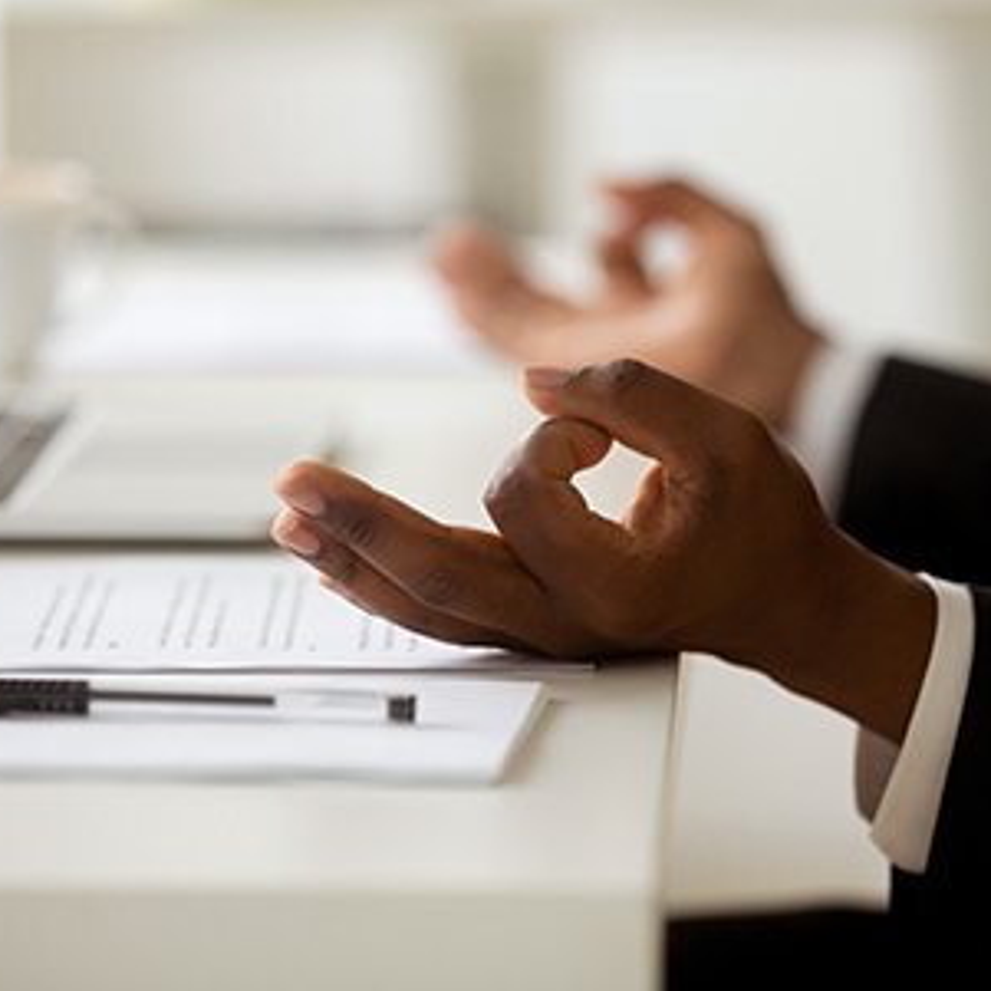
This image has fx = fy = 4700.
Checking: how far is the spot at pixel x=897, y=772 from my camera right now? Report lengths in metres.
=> 1.35 m
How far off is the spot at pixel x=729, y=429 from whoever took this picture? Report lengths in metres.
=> 1.29 m
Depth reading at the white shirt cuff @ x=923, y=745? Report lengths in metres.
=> 1.35 m
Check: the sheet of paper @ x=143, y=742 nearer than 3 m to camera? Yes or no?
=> Yes
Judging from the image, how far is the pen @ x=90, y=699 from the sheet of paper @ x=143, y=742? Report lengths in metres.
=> 0.04 m
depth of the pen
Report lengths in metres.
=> 1.26 m
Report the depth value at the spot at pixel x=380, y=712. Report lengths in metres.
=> 1.25 m
